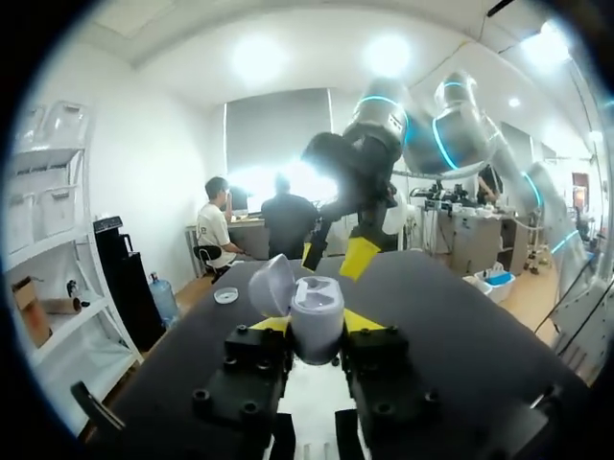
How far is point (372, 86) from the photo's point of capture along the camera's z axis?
0.933 ft

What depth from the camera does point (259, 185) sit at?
2679 mm

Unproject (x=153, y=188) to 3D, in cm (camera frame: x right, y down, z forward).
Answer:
(-168.4, -47.7, 154.2)

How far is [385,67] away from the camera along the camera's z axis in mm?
1724

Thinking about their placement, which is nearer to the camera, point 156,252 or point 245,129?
point 156,252

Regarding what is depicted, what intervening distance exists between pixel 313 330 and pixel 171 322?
1.857 meters

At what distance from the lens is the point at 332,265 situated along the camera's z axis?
24.49 inches

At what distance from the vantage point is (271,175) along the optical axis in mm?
2648

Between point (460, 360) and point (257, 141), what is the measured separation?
296.7 centimetres

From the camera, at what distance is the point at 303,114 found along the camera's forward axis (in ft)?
8.043

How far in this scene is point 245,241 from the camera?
2.380 meters

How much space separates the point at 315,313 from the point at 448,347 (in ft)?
0.932

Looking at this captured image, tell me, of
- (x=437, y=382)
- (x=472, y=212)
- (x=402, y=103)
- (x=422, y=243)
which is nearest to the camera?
(x=437, y=382)

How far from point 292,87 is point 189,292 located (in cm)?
295.0

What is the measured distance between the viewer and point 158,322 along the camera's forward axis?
3.734ft

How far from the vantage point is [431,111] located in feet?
7.762

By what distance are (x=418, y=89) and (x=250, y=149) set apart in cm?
265.8

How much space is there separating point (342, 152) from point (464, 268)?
1.907 metres

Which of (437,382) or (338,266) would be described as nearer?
(437,382)

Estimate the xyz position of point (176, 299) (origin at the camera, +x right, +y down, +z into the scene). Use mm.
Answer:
(-1486, 691, 1686)

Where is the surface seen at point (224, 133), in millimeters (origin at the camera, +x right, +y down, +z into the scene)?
(-1367, -1497, 2506)

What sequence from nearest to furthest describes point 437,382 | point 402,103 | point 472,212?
point 437,382 < point 402,103 < point 472,212

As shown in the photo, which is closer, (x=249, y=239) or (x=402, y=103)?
(x=402, y=103)
